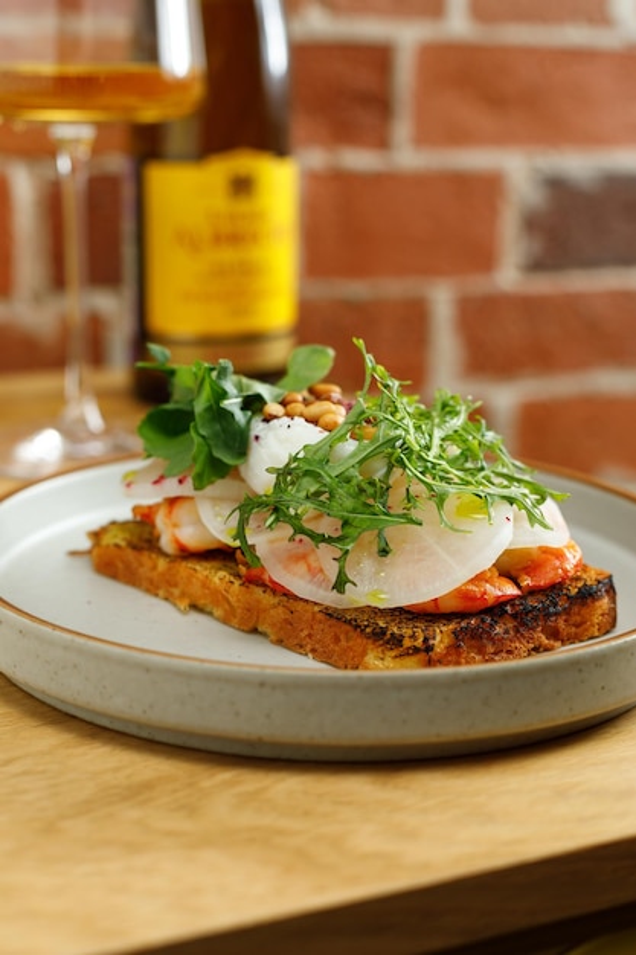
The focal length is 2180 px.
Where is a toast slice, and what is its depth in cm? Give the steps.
Location: (356, 626)
Edge pixels: (95, 566), (607, 630)
Size in the image = √((607 - 95)² + (630 - 566)²) = 516 px
Real size ≈ 14.3 cm
Distance = focal length · real size / size in the image = 2180 · 14.3 / 516 = 60.4 cm
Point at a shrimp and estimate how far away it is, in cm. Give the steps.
Location: (179, 527)
Edge pixels: (138, 504), (226, 549)
Size in the image = √((226 - 138)² + (549 - 504)²) = 99 px
Real size ≈ 3.0 cm
Distance = focal length · real size / size in the image = 2180 · 3.0 / 99 = 66.1 cm
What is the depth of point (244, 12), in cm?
96.9
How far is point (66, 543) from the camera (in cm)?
69.3
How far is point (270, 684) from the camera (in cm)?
53.8
